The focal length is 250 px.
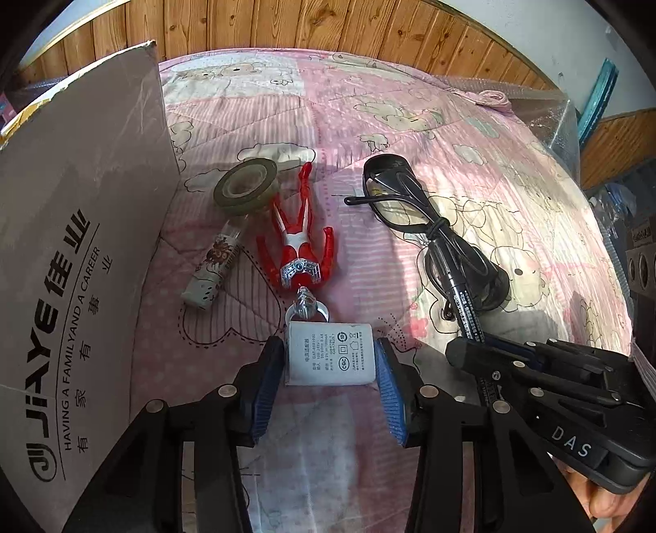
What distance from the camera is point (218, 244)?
142mm

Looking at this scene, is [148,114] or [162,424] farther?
[148,114]

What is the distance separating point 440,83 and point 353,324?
0.65m

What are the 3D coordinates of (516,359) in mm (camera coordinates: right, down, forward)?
(101, 43, 101)

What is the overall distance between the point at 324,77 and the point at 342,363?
42.2 centimetres

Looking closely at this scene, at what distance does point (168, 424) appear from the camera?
58 mm

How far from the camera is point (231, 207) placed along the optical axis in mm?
150

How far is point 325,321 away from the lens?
13.7 centimetres

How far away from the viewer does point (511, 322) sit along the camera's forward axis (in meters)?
0.16

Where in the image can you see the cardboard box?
(81, 246)

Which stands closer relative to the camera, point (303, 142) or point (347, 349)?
point (347, 349)

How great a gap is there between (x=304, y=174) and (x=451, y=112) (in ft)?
1.24

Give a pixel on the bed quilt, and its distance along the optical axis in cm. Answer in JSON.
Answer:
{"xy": [472, 135], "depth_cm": 32.1}

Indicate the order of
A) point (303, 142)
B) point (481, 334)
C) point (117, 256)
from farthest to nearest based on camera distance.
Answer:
point (303, 142) > point (481, 334) > point (117, 256)

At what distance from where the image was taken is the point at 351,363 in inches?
4.42

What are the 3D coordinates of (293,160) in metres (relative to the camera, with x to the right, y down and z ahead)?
(-0.029, -0.101, 0.197)

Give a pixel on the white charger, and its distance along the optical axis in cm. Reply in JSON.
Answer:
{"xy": [329, 354], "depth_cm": 11.2}

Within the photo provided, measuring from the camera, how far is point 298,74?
30.9 centimetres

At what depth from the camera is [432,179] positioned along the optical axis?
0.734 feet

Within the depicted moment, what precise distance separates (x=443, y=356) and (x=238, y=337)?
124 mm
